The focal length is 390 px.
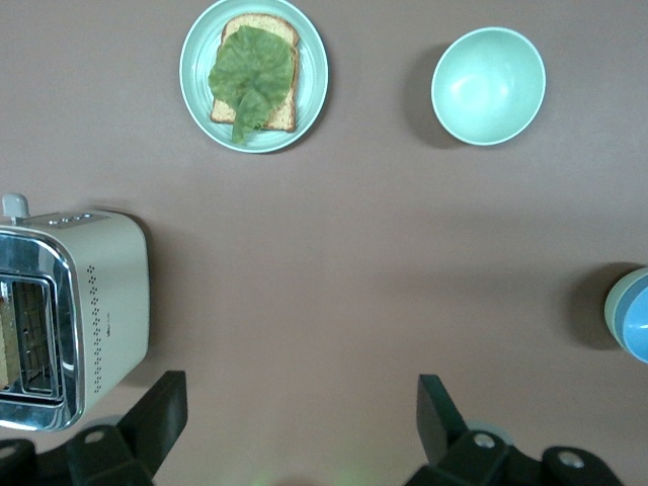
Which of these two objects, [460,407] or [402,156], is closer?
[402,156]

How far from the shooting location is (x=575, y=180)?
0.536m

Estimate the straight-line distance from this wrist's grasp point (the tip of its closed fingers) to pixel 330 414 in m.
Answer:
0.518

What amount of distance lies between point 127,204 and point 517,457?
61.0 cm

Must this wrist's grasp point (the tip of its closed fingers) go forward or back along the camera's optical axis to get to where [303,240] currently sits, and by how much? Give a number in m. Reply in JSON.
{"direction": "forward", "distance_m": 0.416}

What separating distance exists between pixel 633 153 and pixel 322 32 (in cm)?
44.8

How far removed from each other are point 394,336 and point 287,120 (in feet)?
1.154

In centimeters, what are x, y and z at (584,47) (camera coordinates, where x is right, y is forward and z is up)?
(33.2, 50.2, 25.8)

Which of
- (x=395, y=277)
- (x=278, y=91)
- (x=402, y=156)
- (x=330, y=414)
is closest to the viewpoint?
(x=278, y=91)

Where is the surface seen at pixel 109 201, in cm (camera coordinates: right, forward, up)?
(-32.8, 58.8, 6.9)

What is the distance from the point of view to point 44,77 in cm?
55.5

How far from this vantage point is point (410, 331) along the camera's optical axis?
1.961 feet

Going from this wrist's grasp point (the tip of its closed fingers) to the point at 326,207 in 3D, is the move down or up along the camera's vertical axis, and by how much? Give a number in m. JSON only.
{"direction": "up", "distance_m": 0.120}

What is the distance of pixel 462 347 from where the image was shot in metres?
0.597

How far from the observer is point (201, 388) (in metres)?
0.644

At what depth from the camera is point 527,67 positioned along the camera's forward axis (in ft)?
1.570

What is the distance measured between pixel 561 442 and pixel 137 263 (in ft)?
2.319

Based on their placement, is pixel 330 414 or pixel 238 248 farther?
pixel 330 414

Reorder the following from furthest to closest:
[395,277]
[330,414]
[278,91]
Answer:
[330,414] > [395,277] > [278,91]

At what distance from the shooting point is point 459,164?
0.543 metres

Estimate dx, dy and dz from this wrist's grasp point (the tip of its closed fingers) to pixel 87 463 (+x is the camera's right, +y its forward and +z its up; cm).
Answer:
(-4.7, -7.2, 1.1)

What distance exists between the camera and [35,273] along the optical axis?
43.0 centimetres

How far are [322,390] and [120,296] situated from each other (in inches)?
13.08

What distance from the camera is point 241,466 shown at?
0.670m

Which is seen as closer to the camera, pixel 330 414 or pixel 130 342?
pixel 130 342

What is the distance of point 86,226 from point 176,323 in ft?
0.682

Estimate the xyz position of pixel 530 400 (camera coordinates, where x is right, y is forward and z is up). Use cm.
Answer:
(31.7, 60.7, -23.9)
